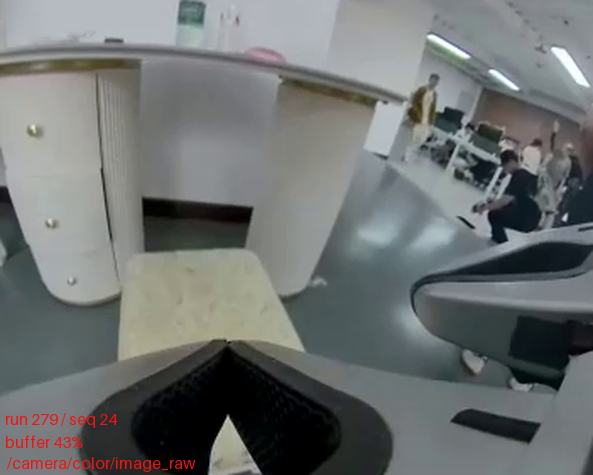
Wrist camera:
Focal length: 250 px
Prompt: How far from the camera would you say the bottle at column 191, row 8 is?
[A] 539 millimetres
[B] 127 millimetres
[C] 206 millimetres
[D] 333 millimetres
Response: A

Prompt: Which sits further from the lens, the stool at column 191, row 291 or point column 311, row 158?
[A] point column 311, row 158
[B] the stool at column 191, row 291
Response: A

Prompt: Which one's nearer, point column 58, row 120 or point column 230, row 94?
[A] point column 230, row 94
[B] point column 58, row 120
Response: B

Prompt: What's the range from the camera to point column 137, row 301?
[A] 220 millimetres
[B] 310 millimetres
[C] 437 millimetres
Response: B

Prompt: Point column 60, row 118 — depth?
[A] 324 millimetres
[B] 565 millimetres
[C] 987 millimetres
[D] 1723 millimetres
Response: A

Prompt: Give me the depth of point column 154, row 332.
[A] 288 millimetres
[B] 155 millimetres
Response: A

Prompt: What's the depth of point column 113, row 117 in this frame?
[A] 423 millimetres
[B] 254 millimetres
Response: A

